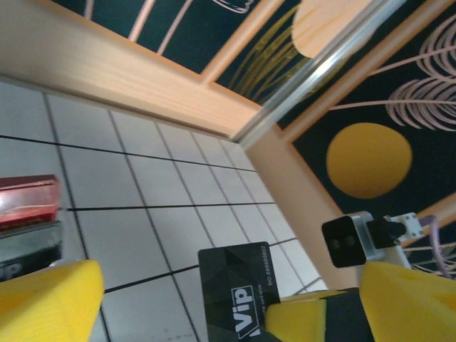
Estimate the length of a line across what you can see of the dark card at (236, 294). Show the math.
True span ≈ 5.1 cm
Edge pixels: (204, 299), (277, 290)
Apparent span = sqrt((277 - 204)^2 + (299 - 290)^2) = 74 px
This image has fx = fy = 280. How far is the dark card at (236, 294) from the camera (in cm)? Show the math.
Depth = focal length * true span / apparent span = 280 * 5.1 / 74 = 19.3 cm
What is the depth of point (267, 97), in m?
0.752
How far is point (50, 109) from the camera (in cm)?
39.2
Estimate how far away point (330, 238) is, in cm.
25.2
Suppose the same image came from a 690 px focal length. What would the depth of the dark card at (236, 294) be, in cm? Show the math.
Depth = focal length * true span / apparent span = 690 * 5.1 / 74 = 47.6 cm
